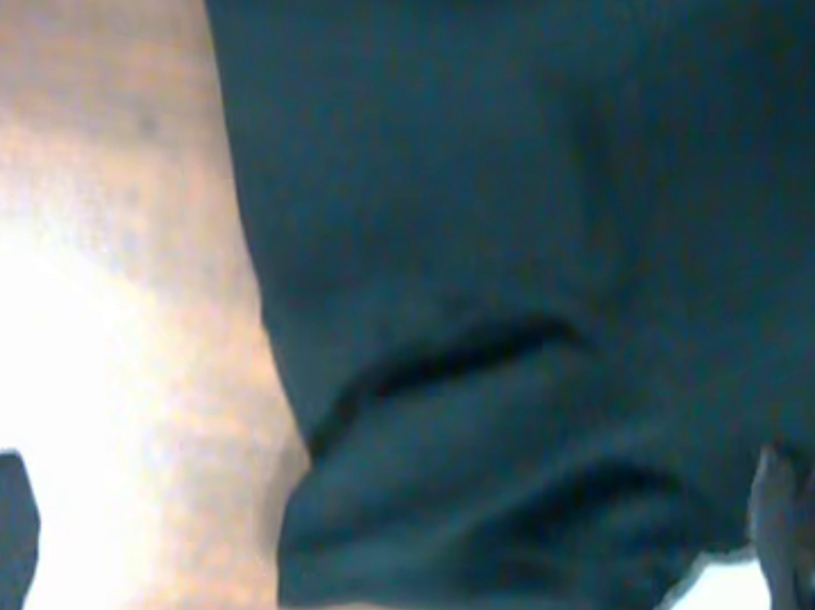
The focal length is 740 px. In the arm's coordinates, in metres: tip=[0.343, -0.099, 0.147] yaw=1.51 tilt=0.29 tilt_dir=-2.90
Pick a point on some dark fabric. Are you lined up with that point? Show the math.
Dark fabric: pixel (673, 73)
Spot straight below the gripper: (437, 248)
Gap right in the image ≈ 0.072 m
Gap up in the image ≈ 0.056 m
Image right, in the arm's axes = (cos(yaw), sin(yaw)) = (cos(1.51), sin(1.51)) = (0.061, 0.998)
Image up, in the arm's axes = (-sin(yaw), cos(yaw)) = (-0.998, 0.061)
Move = gap right × image right + gap up × image up = 0.072 × (0.061, 0.998) + 0.056 × (-0.998, 0.061) = (-0.051, 0.075) m
New position = tip + move = (0.343, -0.099) + (-0.051, 0.075) = (0.292, -0.024) m
Length of the move = √((-0.051)² + 0.075²) = 0.091 m
Lined up (within 0.02 m)? 0.091 ≥ 0.02, so no
